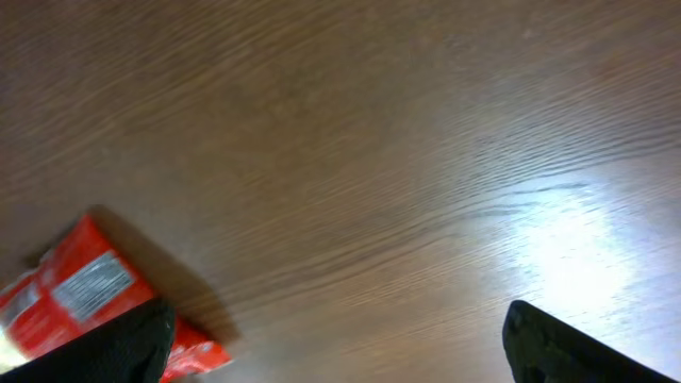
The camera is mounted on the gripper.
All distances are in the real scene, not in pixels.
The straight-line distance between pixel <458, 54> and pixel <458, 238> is five inches.
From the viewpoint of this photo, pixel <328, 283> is eleven inches away.
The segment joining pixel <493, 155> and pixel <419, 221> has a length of three inches.
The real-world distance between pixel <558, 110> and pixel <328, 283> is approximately eight inches.
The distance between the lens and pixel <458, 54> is nine inches.
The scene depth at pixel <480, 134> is nine inches.
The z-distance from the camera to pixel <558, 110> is nine inches.
